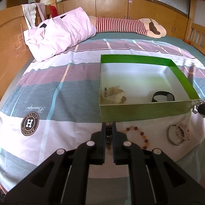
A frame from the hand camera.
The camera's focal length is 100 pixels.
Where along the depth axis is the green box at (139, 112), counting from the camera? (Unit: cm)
Approx. 19.9 cm.
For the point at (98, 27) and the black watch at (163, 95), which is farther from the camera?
The point at (98, 27).
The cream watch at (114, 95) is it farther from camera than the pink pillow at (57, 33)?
No.
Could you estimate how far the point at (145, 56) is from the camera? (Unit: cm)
Approx. 29.3 cm.
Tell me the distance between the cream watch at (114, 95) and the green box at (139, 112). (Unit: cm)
Approx. 8.1 cm.
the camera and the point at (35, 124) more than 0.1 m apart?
Yes.
